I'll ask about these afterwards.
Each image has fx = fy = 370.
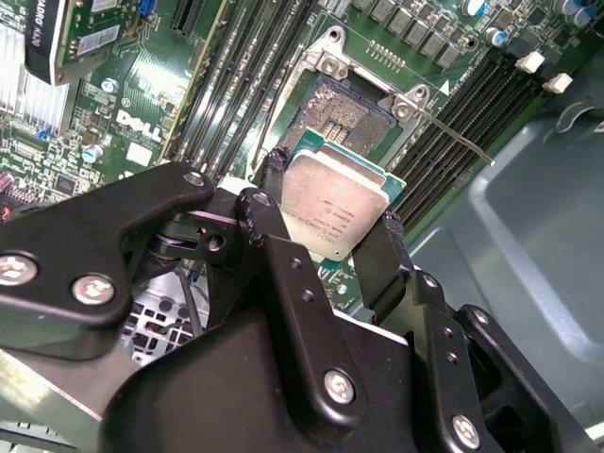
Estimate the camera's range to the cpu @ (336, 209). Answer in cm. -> about 14.7 cm
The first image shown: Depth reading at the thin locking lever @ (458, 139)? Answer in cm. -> about 21.5 cm
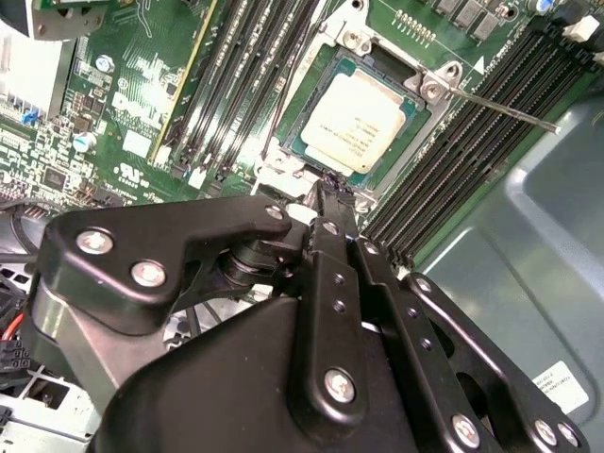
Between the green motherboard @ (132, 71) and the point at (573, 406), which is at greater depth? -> the green motherboard @ (132, 71)
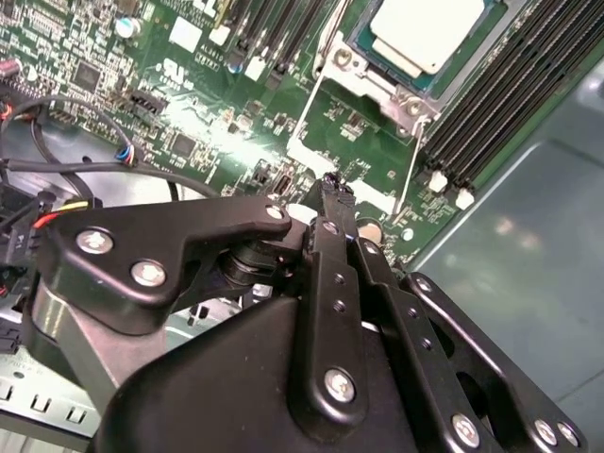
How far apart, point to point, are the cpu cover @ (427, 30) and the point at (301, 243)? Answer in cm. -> about 12.9 cm
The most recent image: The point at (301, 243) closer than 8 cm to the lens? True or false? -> false
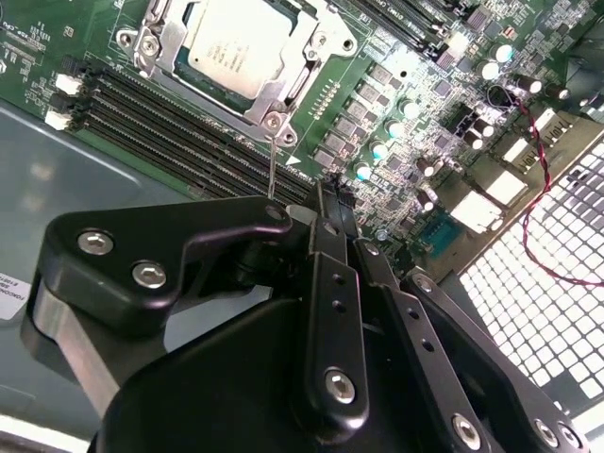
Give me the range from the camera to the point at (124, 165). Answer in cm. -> about 21.3 cm
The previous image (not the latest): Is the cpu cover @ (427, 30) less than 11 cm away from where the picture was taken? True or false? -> false
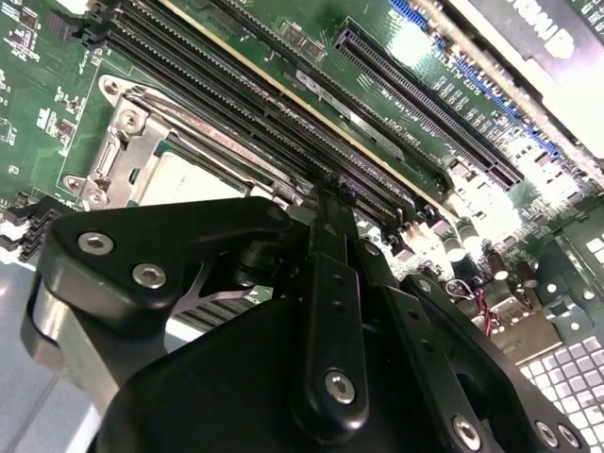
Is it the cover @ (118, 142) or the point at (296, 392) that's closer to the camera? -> the point at (296, 392)
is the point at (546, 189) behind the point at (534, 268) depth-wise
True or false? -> false
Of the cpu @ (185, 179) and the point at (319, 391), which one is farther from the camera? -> the cpu @ (185, 179)
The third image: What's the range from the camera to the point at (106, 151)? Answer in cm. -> about 22.8 cm
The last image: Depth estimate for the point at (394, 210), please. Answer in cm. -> about 16.2 cm
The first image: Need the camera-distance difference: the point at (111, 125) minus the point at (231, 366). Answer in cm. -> about 15.2 cm
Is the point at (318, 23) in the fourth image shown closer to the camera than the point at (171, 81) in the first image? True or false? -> true
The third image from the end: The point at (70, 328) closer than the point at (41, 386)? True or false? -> true
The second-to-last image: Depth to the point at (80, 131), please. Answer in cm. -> about 20.3 cm
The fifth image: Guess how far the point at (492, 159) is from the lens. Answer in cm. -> about 13.9 cm
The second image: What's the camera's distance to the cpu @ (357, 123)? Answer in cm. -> about 18.7 cm
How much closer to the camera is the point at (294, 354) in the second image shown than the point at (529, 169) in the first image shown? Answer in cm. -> 13.1 cm
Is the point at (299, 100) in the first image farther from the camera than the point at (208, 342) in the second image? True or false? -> true
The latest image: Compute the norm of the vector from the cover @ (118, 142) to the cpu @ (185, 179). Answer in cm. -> about 3.0 cm
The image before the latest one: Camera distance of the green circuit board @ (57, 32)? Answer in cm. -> about 18.2 cm
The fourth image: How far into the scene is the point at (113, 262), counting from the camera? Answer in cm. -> about 7.0 cm
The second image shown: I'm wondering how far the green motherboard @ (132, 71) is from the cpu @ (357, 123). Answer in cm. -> about 11.5 cm
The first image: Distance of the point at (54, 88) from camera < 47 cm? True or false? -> true
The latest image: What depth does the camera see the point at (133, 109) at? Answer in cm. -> about 14.3 cm
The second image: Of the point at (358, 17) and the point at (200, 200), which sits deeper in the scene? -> the point at (358, 17)
